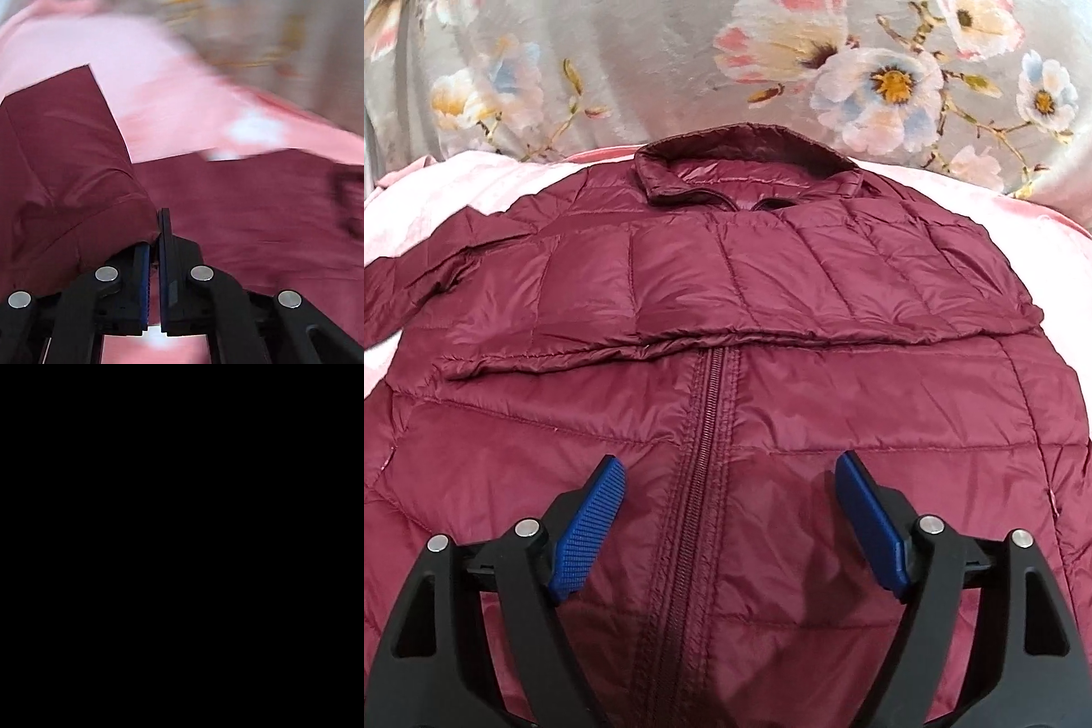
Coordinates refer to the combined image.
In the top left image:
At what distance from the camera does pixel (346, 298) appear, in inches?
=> 11.0 in, roughly.
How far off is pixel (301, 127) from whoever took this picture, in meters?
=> Approximately 0.474 m.
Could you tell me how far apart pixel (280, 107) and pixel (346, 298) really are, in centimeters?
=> Looks like 35.9 cm.
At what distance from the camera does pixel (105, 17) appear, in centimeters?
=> 38.2 cm, roughly.
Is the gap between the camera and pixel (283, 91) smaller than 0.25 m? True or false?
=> false
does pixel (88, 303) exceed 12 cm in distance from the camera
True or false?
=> false
